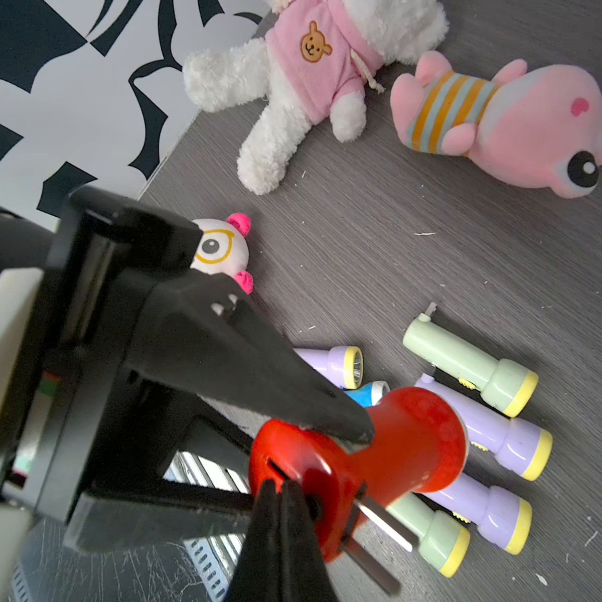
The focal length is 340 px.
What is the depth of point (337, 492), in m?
0.093
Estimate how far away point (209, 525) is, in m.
0.107
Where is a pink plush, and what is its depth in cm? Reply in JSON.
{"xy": [524, 122], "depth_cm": 29.3}
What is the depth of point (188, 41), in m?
0.569
